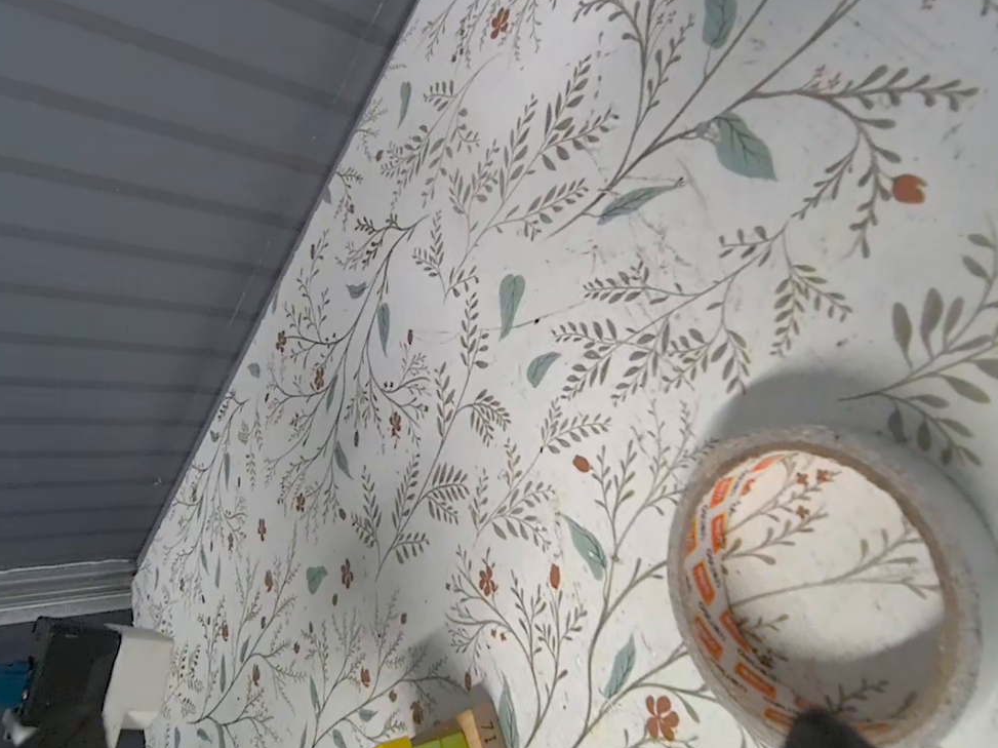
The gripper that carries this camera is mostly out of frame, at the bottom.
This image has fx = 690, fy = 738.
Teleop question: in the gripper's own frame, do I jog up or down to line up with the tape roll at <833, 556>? down
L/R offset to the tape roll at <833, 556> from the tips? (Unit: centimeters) 12.6 cm to the right
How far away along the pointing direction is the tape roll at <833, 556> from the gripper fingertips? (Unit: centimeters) 10.6 cm
